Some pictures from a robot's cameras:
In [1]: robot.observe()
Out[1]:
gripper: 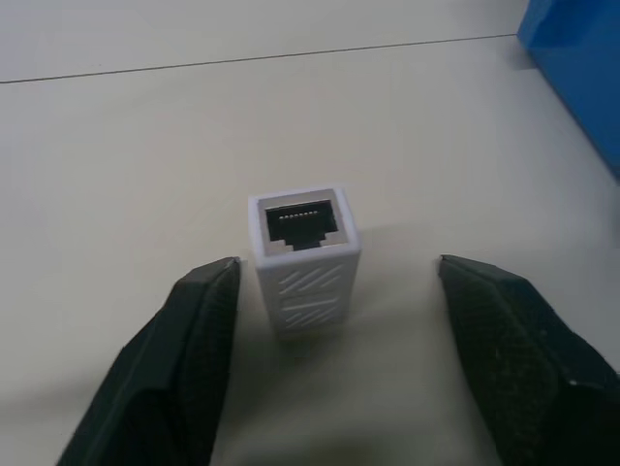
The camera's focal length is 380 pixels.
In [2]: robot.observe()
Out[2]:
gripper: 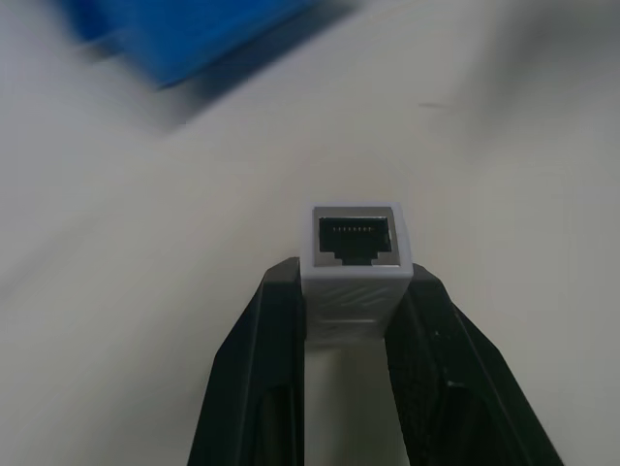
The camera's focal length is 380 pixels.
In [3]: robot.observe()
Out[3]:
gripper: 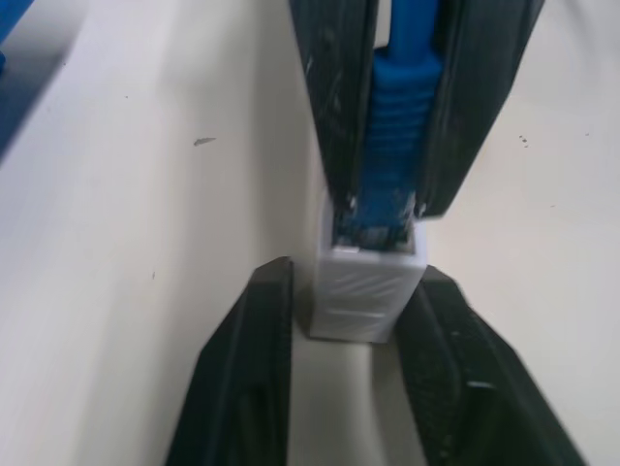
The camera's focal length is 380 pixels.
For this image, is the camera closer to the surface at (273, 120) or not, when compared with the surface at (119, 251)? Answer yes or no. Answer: no
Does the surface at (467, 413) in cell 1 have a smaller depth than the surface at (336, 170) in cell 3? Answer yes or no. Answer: no
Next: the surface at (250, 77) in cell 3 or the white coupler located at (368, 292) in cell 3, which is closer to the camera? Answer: the white coupler located at (368, 292) in cell 3
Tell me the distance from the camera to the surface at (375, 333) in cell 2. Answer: ~8.8 centimetres
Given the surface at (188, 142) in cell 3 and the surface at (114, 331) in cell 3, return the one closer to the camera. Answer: the surface at (114, 331) in cell 3
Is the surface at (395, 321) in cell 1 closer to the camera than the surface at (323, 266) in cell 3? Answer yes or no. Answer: no
